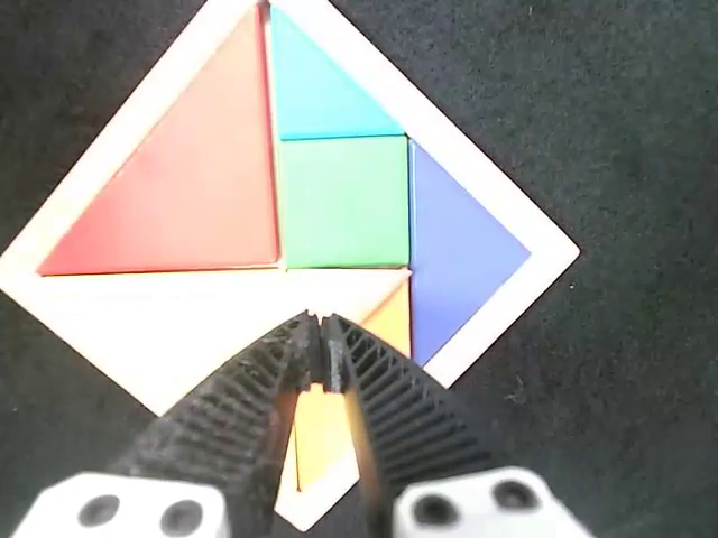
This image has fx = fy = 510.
1. Roughly how far is the spot at pixel x=569, y=467 from the spot at pixel x=469, y=56 in the actual scene?
about 0.133 meters
2. Roughly how far is the spot at pixel x=272, y=57 from the spot at pixel x=156, y=464 in the actual scene?
about 0.108 meters
3. Roughly how far is the spot at pixel x=596, y=439 from the spot at pixel x=683, y=352 in the actual scene?
about 0.039 meters
